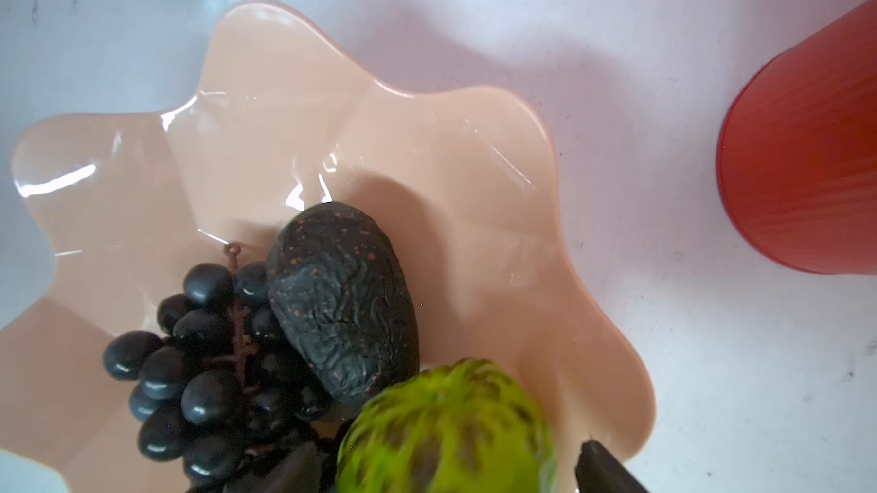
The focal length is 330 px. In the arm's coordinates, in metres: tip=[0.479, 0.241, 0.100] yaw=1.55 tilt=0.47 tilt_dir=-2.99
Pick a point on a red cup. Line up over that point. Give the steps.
Red cup: pixel (825, 156)
Going straight down, the gripper lands at: (458, 372)
Gap right in the image ~ 0.129 m
Gap up in the image ~ 0.088 m
Image right, in the arm's axes = (cos(yaw), sin(yaw)) = (cos(1.55), sin(1.55)) = (0.021, 1.000)
Image up, in the arm's axes = (-sin(yaw), cos(yaw)) = (-1.000, 0.021)
Move = gap right * image right + gap up * image up = 0.129 * (0.021, 1.000) + 0.088 * (-1.000, 0.021) = (-0.085, 0.131) m
New position = tip + move = (0.479, 0.241) + (-0.085, 0.131) = (0.394, 0.372) m
Distance to move = sqrt((-0.085)**2 + 0.131**2) = 0.156 m
Lined up before moving (within 0.02 m)? 0.156 >= 0.02, so no
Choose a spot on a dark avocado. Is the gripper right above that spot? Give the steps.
Dark avocado: pixel (338, 292)
Going straight down, the gripper lands at: (458, 372)
Gap right in the image ~ -0.040 m
Gap up in the image ~ 0.044 m
Image right, in the arm's axes = (cos(yaw), sin(yaw)) = (cos(1.55), sin(1.55)) = (0.021, 1.000)
Image up, in the arm's axes = (-sin(yaw), cos(yaw)) = (-1.000, 0.021)
Move = gap right * image right + gap up * image up = -0.040 * (0.021, 1.000) + 0.044 * (-1.000, 0.021) = (-0.045, -0.039) m
New position = tip + move = (0.479, 0.241) + (-0.045, -0.039) = (0.434, 0.202) m
Distance to move = sqrt((-0.045)**2 + (-0.039)**2) = 0.060 m
Lined up (within 0.02 m)? 0.060 >= 0.02, so no
